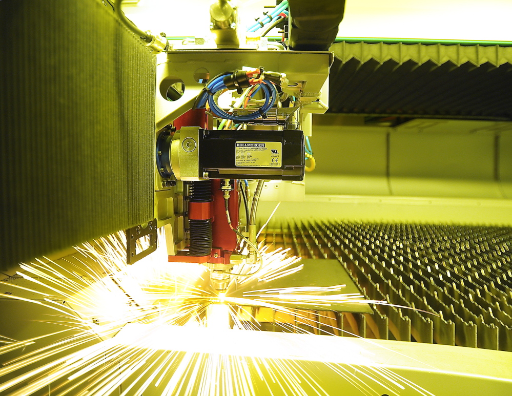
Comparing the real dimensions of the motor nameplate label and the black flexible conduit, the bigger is the black flexible conduit.
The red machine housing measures 3.9 inches across.
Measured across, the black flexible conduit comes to 1.7 inches.
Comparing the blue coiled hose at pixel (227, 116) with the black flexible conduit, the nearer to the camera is the blue coiled hose.
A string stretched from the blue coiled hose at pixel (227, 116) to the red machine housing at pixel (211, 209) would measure 7.6 inches.
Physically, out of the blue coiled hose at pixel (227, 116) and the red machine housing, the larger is the red machine housing.
